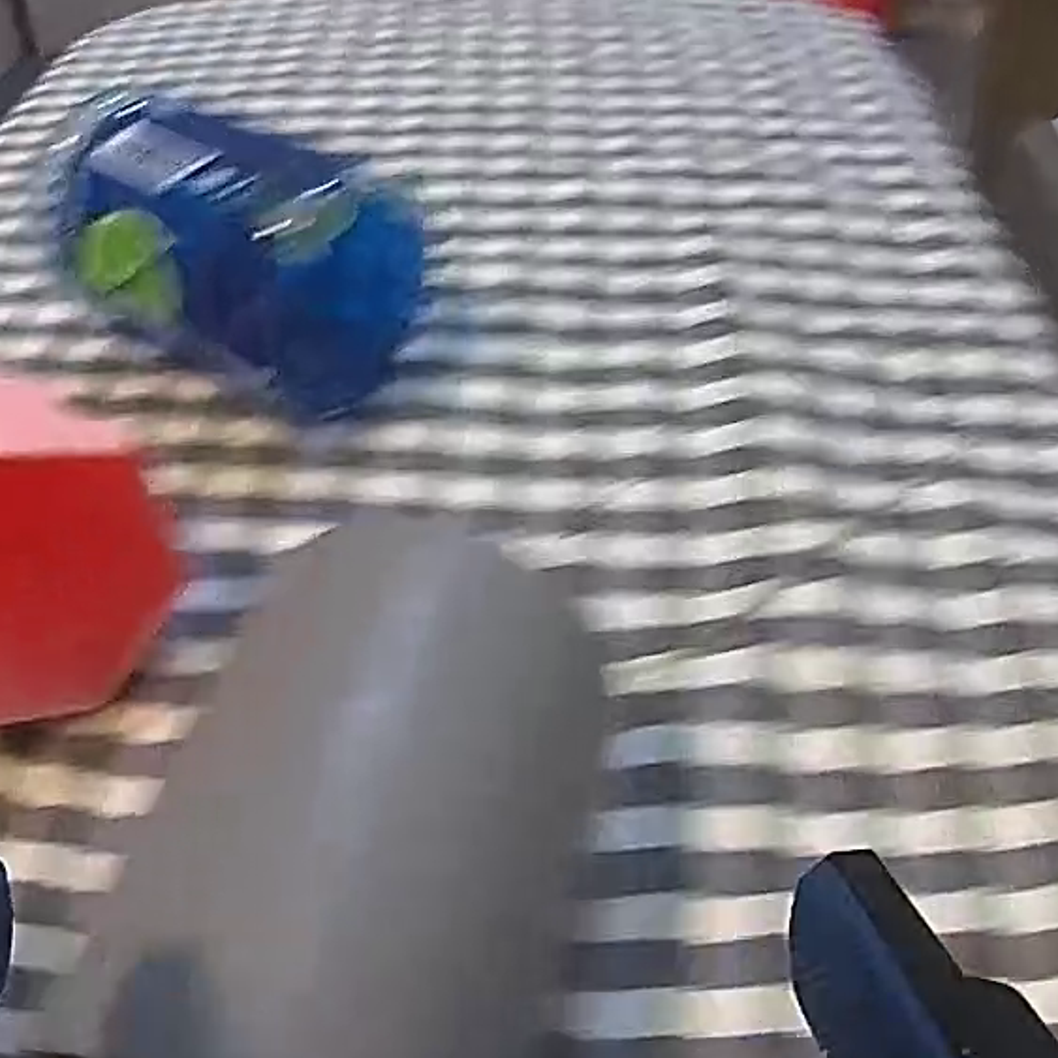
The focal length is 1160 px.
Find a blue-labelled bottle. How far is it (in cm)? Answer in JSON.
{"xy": [265, 258], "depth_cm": 27.2}
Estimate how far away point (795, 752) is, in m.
0.225
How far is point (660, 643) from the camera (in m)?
0.248
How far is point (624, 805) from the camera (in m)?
0.221
